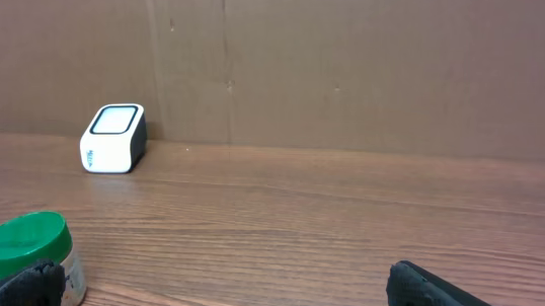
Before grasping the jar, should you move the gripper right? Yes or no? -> no
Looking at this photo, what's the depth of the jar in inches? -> ~11.0in
